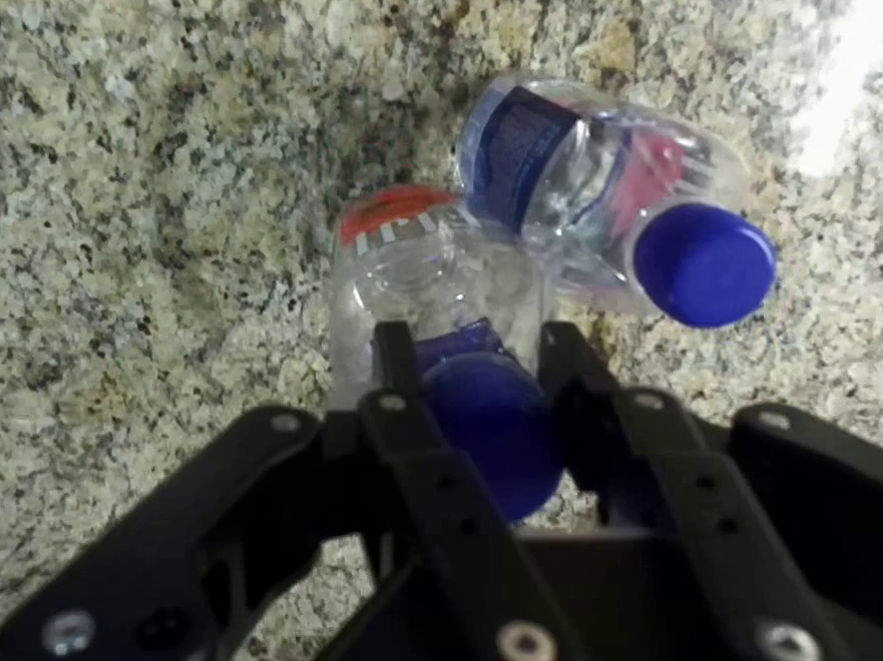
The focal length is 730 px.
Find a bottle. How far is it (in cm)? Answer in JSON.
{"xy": [613, 185], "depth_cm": 21.3}
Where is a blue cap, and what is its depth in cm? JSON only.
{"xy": [703, 253], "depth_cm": 18.4}
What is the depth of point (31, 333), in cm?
37.3
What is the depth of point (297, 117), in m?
0.34
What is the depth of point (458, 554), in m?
0.08
